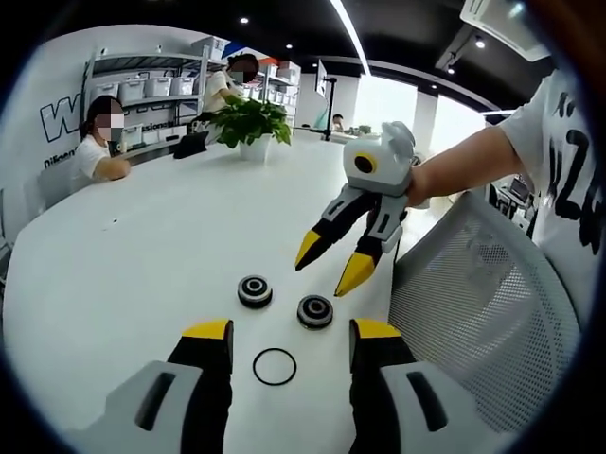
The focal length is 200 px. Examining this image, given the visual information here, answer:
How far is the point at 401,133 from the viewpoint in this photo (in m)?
0.171

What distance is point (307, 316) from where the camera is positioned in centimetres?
20.8

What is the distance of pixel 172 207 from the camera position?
0.420m

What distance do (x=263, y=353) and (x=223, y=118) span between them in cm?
81.6

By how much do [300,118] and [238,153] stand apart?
14.873 ft

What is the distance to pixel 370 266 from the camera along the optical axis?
0.596 feet

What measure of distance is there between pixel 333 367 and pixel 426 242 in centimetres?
24.5

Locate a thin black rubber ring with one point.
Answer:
(276,365)

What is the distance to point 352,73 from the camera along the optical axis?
12.728 feet

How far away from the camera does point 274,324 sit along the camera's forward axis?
212 mm

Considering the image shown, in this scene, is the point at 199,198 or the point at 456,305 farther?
the point at 199,198

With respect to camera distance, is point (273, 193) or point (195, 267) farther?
point (273, 193)

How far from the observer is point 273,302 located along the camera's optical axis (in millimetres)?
240

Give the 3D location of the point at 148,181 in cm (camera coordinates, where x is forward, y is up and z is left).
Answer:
(57.5, 18.5, 56.8)

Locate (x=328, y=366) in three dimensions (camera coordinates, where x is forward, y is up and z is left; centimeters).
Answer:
(17.3, -14.2, -2.9)

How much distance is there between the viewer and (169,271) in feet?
0.832

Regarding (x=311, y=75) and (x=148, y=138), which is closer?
(x=148, y=138)

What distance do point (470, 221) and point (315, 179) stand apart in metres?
0.526
